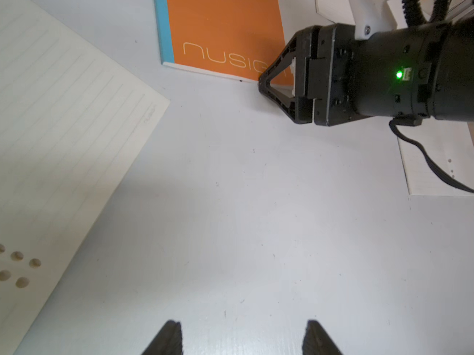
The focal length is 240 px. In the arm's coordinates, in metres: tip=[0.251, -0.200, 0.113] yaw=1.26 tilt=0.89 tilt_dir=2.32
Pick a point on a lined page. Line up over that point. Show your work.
Lined page: at (26, 118)
Spot straight below the gripper: (174, 303)
Error right in the picture ≈ -0.104 m
Error up in the picture ≈ 0.112 m
Picture right, in the arm's axes = (cos(yaw), sin(yaw)) = (cos(1.26), sin(1.26)) = (0.306, 0.952)
Picture up, in the arm's axes = (-sin(yaw), cos(yaw)) = (-0.952, 0.306)
Move = error right × picture right + error up × picture up = -0.104 × (0.306, 0.952) + 0.112 × (-0.952, 0.306) = (-0.138, -0.065) m
Goal = tip + move = (0.251, -0.200) + (-0.138, -0.065) = (0.113, -0.265) m
Distance to move = √((-0.138)² + (-0.065)²) = 0.153 m
Already lined up (within 0.02 m)? 0.153 ≥ 0.02, so no
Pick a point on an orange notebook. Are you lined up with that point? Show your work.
Orange notebook: at (219, 17)
Spot straight below the gripper: (174, 303)
Error right in the picture ≈ 0.024 m
Error up in the picture ≈ 0.258 m
Picture right, in the arm's axes = (cos(yaw), sin(yaw)) = (cos(1.26), sin(1.26)) = (0.306, 0.952)
Picture up, in the arm's axes = (-sin(yaw), cos(yaw)) = (-0.952, 0.306)
Move = error right × picture right + error up × picture up = 0.024 × (0.306, 0.952) + 0.258 × (-0.952, 0.306) = (-0.238, 0.102) m
Goal = tip + move = (0.251, -0.200) + (-0.238, 0.102) = (0.013, -0.098) m
Distance to move = √((-0.238)² + 0.102²) = 0.259 m
Lined up (within 0.02 m)? 0.259 ≥ 0.02, so no
